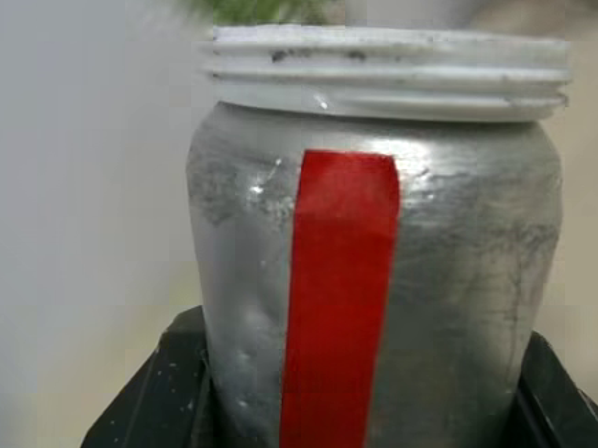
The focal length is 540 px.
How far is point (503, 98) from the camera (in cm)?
5.7
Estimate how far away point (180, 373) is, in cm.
6.9
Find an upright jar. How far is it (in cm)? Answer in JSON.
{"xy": [375, 311], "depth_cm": 5.7}
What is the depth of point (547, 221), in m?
0.061
